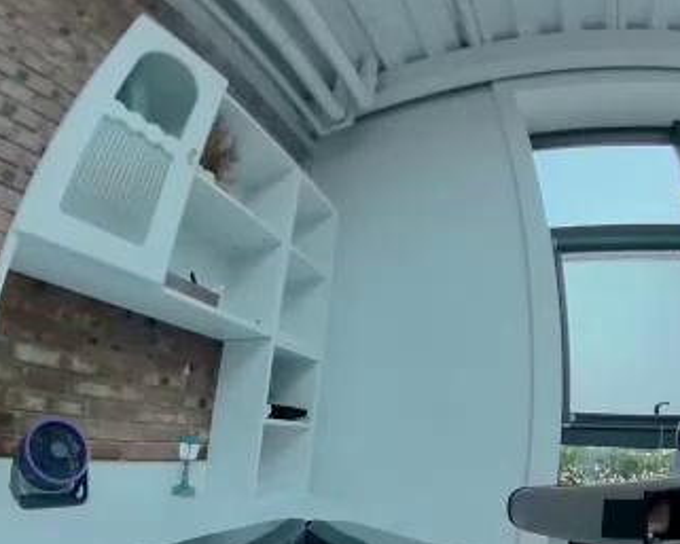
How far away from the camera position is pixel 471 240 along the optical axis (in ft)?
4.221

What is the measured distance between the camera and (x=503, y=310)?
1.107m

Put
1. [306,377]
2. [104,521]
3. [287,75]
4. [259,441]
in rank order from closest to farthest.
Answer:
[104,521]
[259,441]
[306,377]
[287,75]

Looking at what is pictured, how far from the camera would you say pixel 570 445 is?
1075 mm

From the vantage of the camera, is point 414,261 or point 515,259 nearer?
point 515,259

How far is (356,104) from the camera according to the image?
5.801ft

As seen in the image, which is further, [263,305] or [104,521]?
[263,305]

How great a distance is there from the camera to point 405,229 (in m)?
1.443

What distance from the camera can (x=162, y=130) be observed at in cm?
68.3

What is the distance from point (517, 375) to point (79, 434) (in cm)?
127.6

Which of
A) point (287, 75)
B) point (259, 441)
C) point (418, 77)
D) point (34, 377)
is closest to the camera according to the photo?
point (34, 377)

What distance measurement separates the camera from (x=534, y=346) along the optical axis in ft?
3.296

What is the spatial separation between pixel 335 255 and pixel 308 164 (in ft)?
2.362

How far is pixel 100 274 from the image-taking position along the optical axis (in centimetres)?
56.3

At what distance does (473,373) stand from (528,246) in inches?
20.83

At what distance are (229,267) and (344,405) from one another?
0.694 meters

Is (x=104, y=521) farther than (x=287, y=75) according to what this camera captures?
No

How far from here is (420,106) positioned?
1768 mm

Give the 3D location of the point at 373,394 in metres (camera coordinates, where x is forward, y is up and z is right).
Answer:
(1.162, -0.463, 0.138)

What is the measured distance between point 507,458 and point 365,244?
1043 mm

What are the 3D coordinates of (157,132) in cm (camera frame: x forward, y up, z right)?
(66.9, 33.9, -39.8)

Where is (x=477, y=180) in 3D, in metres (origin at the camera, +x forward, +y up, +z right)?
(1.396, 0.410, 0.593)

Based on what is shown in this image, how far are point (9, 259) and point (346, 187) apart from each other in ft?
4.985
